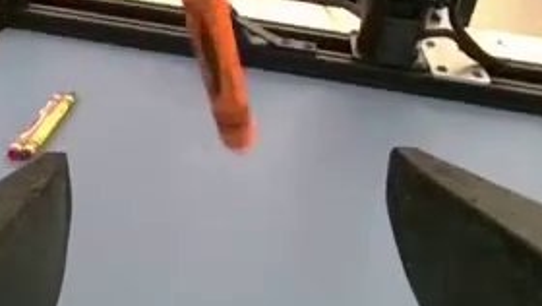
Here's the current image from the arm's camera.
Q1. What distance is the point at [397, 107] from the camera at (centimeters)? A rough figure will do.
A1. roughly 55 centimeters

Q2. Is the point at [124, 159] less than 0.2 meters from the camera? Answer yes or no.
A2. no

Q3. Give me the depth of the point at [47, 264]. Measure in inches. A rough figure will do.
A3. roughly 4 inches

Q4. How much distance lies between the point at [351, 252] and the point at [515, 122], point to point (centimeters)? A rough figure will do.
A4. roughly 25 centimeters

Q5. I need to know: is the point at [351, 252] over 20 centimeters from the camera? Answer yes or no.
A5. yes

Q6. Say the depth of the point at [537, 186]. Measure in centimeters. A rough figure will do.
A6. roughly 48 centimeters

